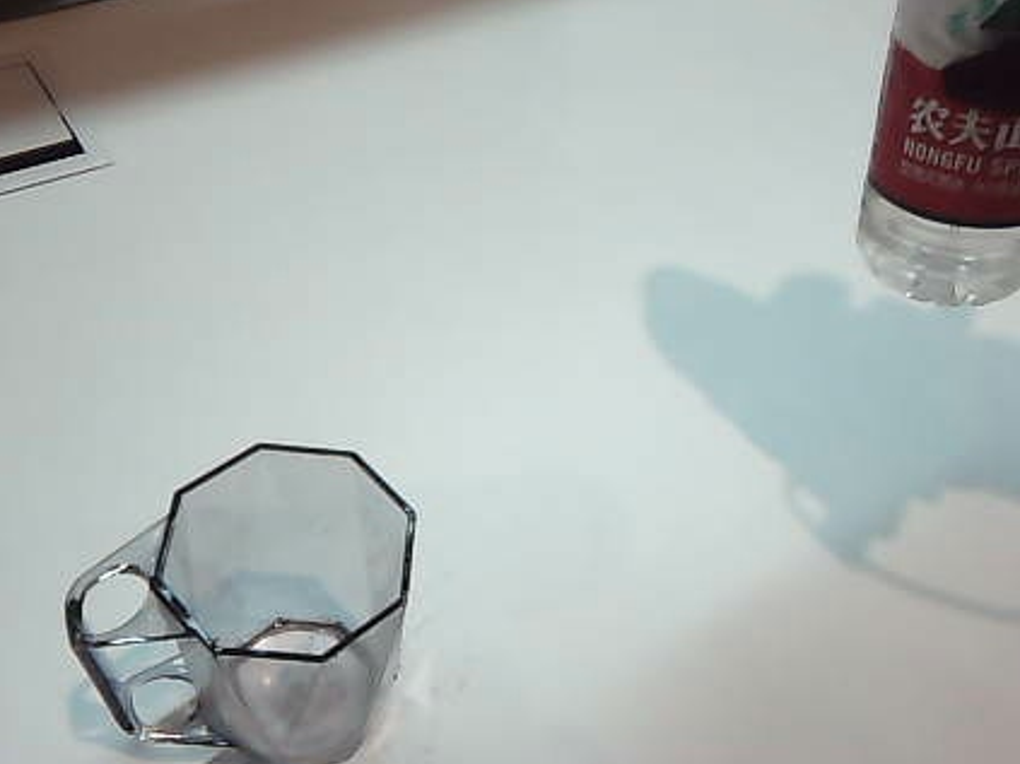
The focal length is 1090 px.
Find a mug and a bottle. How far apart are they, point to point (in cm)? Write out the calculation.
Mug: at (290, 598), depth ≈ 42.2 cm
Bottle: at (982, 104), depth ≈ 32.4 cm
Difference in the image plane ≈ 27.3 cm
Depth difference = 42.2 - 32.4 = 9.8 cm
Straight-line distance = √(difference in the image plane² + depth difference²) = √(27.3² + 9.8²) = 29.0 cm
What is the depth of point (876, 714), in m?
0.43
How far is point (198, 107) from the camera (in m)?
0.64
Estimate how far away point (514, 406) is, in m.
0.52
